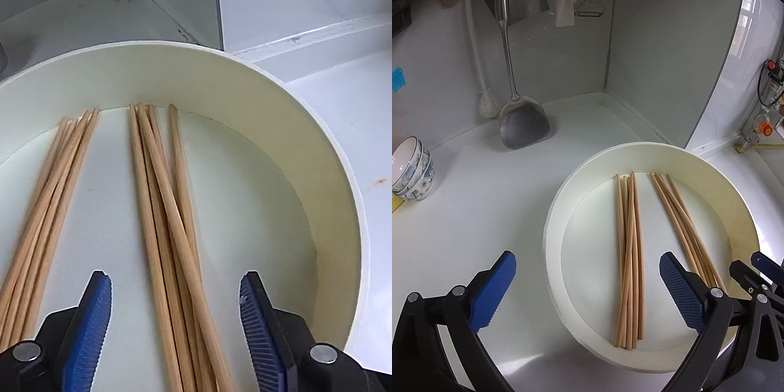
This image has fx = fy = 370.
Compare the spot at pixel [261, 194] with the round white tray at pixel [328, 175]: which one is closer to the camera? The round white tray at pixel [328, 175].
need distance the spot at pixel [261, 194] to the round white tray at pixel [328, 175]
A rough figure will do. About 55 mm.
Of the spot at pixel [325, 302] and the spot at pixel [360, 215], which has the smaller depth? The spot at pixel [360, 215].
